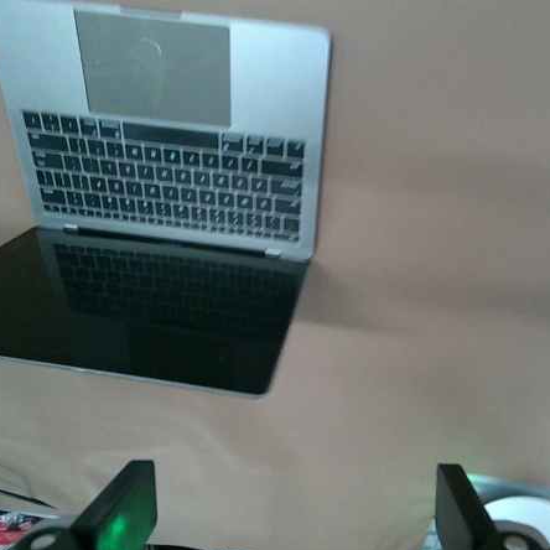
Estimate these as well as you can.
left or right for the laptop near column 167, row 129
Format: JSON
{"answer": "left"}
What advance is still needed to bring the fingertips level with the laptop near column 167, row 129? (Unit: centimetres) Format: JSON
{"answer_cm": 31.1}
